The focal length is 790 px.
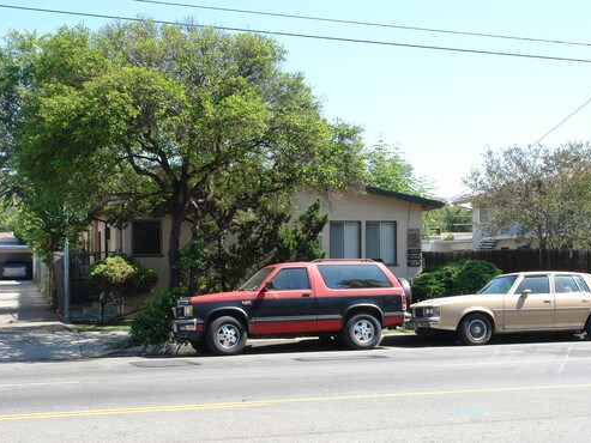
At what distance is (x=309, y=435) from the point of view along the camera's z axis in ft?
25.0

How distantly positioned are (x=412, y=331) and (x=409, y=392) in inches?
376

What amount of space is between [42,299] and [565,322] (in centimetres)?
2499

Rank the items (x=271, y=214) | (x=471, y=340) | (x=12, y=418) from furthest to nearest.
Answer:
(x=271, y=214)
(x=471, y=340)
(x=12, y=418)

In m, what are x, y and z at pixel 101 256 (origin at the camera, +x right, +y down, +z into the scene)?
(-6.68, 1.22, 27.63)

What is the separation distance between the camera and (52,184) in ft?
56.4

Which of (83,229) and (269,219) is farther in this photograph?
(83,229)

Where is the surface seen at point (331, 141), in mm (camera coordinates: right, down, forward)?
(818, -1812, 18029)

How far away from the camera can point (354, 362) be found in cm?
1392

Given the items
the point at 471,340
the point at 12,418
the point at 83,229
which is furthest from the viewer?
the point at 83,229

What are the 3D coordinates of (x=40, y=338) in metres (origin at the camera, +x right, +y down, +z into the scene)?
(-5.87, 2.69, 18.51)

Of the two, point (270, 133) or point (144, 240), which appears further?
point (144, 240)

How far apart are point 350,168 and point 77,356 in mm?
7168

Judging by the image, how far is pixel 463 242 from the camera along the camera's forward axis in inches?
1992

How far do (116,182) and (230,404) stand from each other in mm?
11094

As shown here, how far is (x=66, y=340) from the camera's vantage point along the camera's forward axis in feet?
59.6

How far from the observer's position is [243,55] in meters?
17.8

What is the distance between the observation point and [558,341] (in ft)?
57.6

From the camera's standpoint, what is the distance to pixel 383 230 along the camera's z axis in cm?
2434

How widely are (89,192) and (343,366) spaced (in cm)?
810

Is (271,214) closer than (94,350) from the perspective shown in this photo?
No

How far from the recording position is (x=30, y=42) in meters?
27.9

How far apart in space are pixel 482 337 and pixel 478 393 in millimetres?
6976
